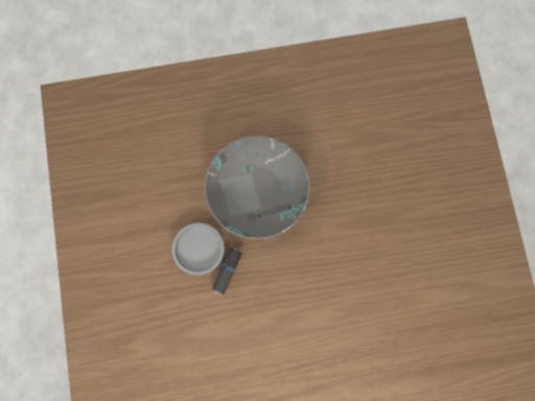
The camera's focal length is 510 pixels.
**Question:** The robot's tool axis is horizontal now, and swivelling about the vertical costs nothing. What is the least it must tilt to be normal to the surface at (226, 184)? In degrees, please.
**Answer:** 57

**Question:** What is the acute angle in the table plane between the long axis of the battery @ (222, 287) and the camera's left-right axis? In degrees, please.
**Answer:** 66

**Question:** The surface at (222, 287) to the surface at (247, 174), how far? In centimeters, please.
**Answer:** 18

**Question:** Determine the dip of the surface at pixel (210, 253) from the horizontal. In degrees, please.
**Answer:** 0

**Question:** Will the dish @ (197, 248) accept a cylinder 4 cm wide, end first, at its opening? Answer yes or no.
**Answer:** Yes

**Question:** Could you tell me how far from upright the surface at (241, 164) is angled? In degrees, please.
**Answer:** 57

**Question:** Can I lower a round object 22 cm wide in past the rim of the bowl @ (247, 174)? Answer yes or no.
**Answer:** No

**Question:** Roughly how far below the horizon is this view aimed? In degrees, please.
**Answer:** 80

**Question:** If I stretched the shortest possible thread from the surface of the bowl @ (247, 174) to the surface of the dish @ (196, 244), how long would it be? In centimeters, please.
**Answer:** 2

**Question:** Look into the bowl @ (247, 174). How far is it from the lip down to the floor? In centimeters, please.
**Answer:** 5

